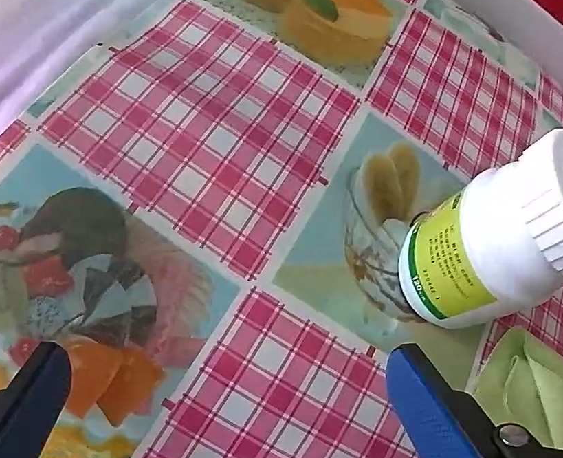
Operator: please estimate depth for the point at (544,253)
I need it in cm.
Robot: About 11.9 cm.
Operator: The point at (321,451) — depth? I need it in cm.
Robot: Close to 15.9 cm.
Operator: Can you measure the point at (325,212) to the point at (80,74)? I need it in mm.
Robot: Around 139 mm, point to point.
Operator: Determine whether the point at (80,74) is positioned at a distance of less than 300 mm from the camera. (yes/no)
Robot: Yes
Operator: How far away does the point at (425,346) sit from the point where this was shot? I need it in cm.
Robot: I'd estimate 18.9 cm.
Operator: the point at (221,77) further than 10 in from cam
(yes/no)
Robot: No
